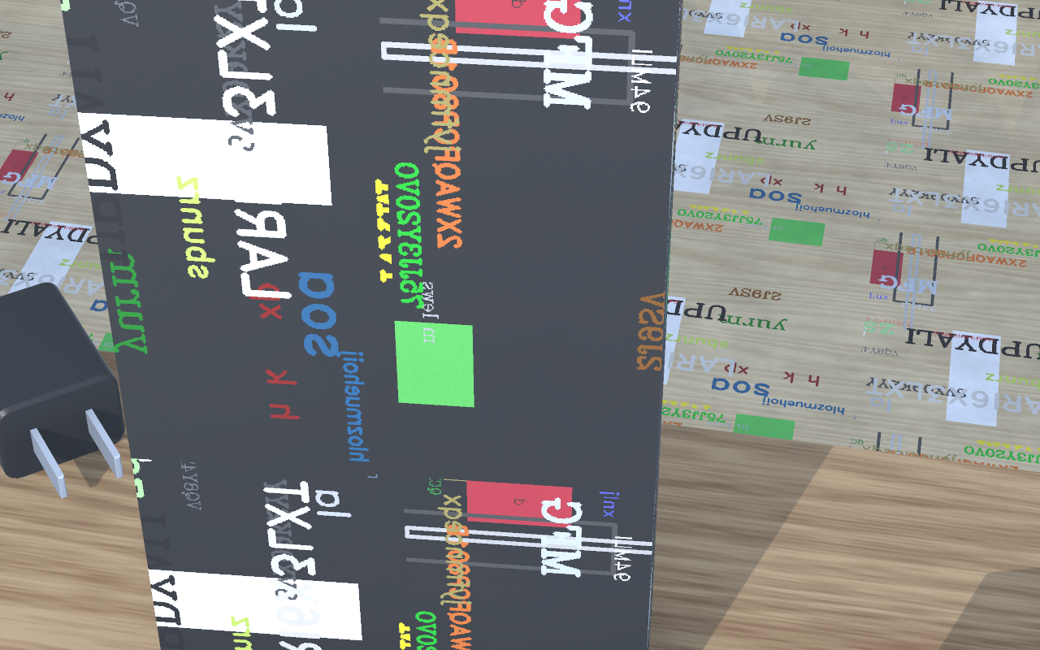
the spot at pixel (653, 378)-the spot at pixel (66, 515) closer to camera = spot at pixel (653, 378)
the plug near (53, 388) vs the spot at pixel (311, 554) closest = spot at pixel (311, 554)
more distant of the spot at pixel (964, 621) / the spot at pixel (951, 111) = spot at pixel (951, 111)
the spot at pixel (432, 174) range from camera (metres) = 0.36
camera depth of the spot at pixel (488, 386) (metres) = 0.38
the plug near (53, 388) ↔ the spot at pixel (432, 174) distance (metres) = 0.16
